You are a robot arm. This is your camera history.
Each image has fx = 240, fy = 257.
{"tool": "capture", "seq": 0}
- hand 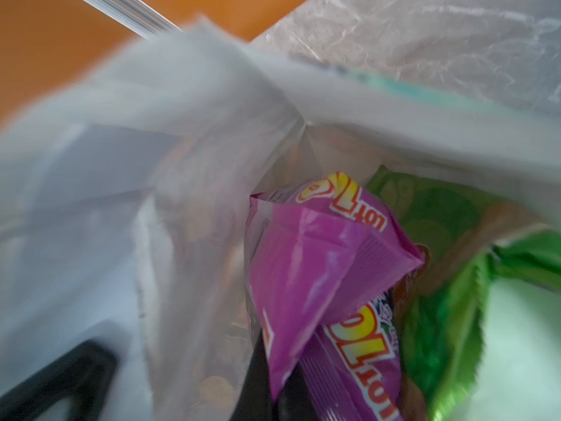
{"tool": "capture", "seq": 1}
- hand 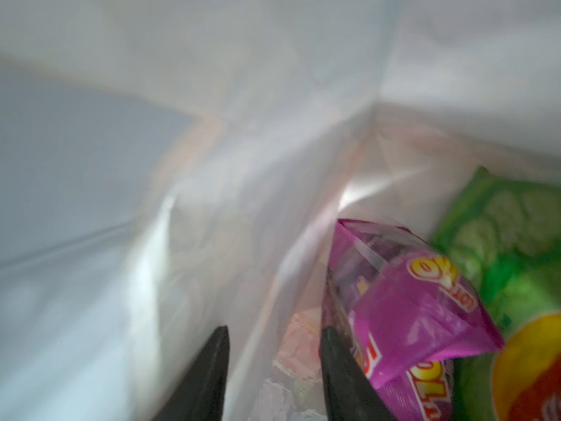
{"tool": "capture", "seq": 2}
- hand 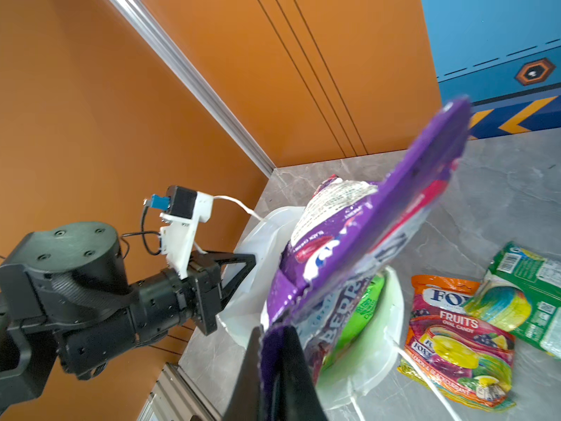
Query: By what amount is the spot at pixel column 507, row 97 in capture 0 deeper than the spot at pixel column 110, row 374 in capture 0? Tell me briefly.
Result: It's 0.141 metres deeper.
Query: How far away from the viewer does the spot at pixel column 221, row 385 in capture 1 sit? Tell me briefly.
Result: That's 0.085 metres.
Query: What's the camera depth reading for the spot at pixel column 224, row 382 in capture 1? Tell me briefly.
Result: I'd say 0.087 metres.
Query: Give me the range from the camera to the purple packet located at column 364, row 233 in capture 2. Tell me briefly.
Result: It's about 0.070 metres away.
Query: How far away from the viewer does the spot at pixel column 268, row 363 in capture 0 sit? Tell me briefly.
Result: Depth: 0.070 metres.
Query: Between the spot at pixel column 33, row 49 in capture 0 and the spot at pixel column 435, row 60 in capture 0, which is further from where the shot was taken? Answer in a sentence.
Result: The farther one is the spot at pixel column 33, row 49 in capture 0.
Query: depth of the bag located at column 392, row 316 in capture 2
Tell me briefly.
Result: Approximately 0.280 metres.
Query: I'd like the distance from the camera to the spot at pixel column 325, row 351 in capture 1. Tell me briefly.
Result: I'd say 0.090 metres.
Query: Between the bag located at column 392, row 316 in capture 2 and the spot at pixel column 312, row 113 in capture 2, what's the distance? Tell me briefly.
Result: Around 0.568 metres, point to point.
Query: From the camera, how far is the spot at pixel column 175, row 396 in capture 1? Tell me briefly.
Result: Estimated at 0.062 metres.
